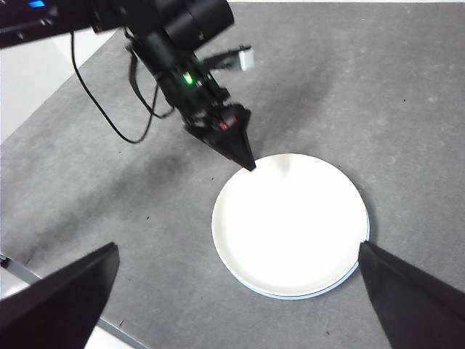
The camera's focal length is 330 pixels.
In the real world, how wide is the white plate? I need it in centimeters.
Looks like 20.1 cm.
what is distance of the white plate to the camera
I need it in centimeters.
It's 46.0 cm away.
